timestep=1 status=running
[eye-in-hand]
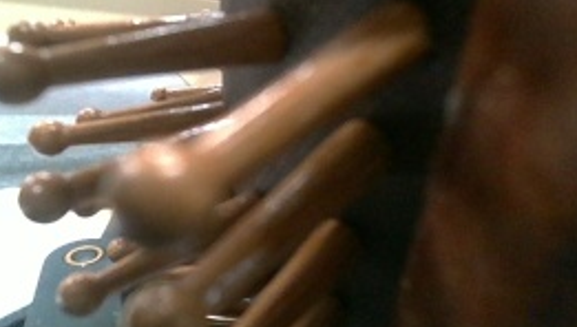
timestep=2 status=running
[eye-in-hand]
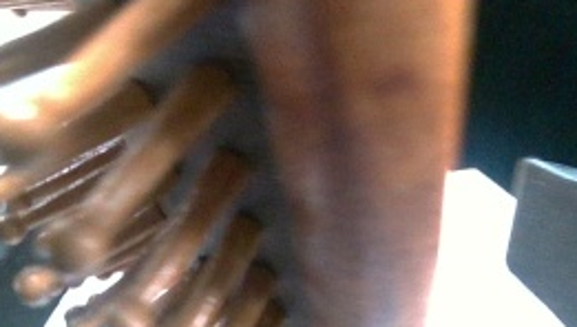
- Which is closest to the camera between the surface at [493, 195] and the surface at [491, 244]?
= surface at [491, 244]
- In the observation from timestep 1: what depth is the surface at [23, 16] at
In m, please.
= 1.20
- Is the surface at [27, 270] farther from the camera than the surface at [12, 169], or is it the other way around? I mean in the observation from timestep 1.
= surface at [12, 169]
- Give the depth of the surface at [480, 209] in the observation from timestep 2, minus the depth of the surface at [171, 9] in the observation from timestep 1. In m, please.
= -0.97
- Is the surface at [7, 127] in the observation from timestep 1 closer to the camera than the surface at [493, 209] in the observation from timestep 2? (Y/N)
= N
